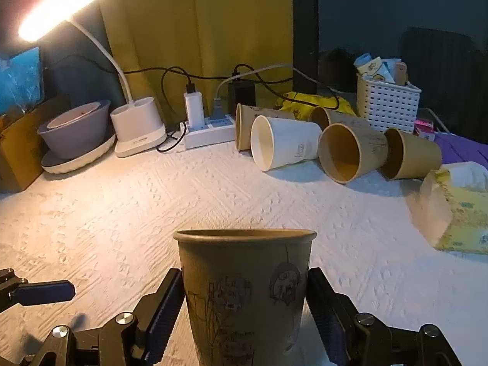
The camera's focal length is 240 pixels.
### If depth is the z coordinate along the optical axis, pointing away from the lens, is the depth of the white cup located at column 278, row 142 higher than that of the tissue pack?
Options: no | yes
yes

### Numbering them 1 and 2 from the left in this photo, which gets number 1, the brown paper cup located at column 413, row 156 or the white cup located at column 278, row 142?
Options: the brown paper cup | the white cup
the white cup

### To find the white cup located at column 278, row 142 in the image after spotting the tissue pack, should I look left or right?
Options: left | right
left

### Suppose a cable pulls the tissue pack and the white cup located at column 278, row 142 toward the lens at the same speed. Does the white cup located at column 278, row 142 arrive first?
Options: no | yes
no

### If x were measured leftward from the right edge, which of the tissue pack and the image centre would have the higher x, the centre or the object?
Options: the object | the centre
the centre

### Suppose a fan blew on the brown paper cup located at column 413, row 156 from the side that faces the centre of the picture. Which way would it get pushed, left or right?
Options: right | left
right

